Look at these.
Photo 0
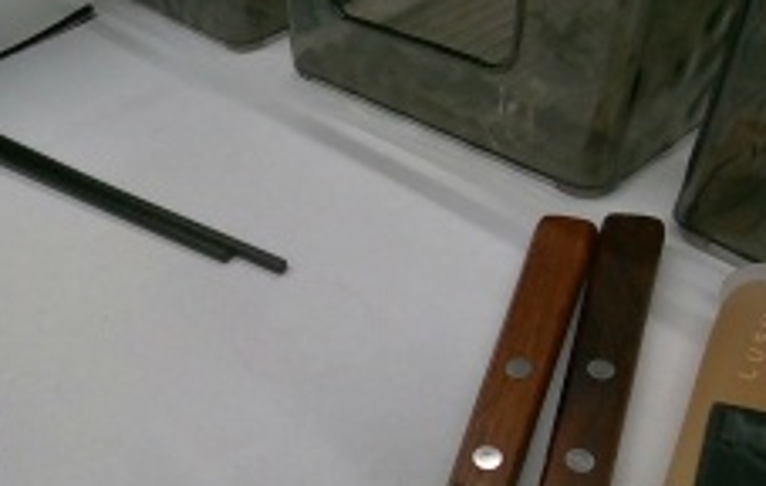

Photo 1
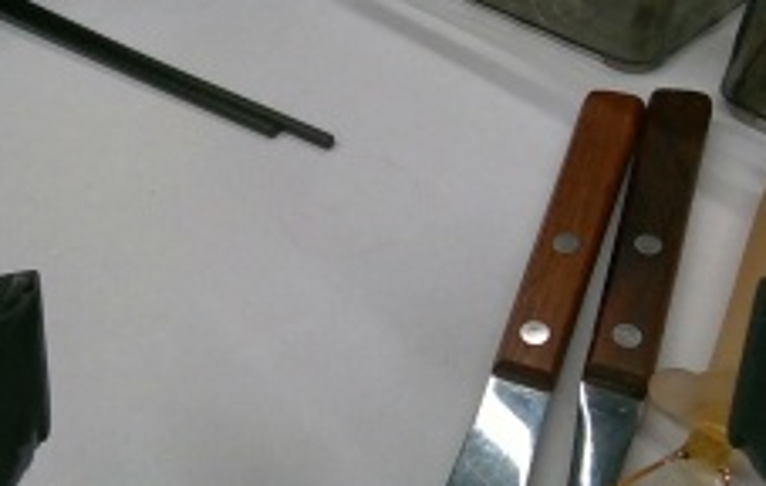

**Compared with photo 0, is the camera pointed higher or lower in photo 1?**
lower

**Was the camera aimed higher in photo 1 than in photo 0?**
no

